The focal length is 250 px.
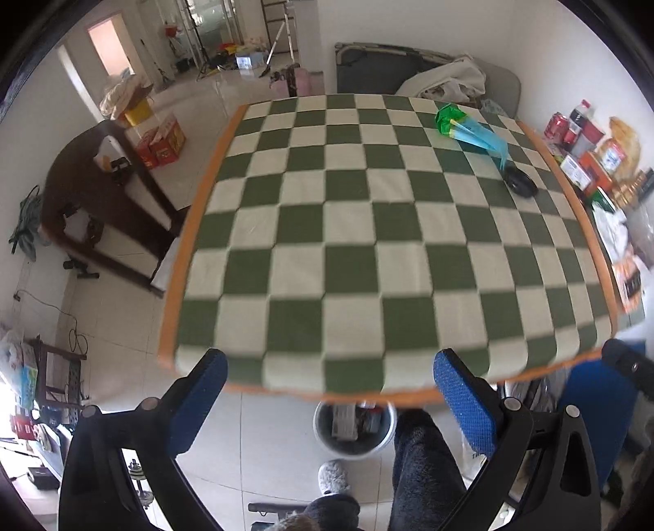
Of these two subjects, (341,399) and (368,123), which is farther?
(368,123)

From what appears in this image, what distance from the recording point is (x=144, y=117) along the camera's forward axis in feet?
6.674

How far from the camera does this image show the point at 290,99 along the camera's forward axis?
54.0 centimetres

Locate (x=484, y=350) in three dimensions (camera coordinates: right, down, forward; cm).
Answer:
(21.0, 9.6, 27.6)

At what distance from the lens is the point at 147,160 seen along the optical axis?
4.792 feet

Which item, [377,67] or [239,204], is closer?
[239,204]

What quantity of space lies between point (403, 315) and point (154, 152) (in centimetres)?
210.4

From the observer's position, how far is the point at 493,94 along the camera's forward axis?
74.2cm

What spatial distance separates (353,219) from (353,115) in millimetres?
312

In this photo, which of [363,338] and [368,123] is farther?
[368,123]

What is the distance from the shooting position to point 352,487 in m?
0.753

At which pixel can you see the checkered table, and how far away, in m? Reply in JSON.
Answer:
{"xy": [285, 244], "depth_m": 0.355}

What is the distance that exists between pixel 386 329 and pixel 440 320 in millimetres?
75

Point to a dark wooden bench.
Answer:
[94, 204]

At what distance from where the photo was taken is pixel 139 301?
112.3 cm

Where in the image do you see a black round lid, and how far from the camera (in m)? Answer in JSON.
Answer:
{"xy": [520, 183], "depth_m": 0.373}

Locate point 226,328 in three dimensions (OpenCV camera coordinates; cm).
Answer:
(-13.6, 6.8, 31.1)

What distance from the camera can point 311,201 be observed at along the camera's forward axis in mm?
385

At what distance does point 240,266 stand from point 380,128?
405 mm

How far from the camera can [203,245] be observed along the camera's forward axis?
367 millimetres

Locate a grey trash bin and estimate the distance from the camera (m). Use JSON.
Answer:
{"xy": [354, 425], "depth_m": 0.702}
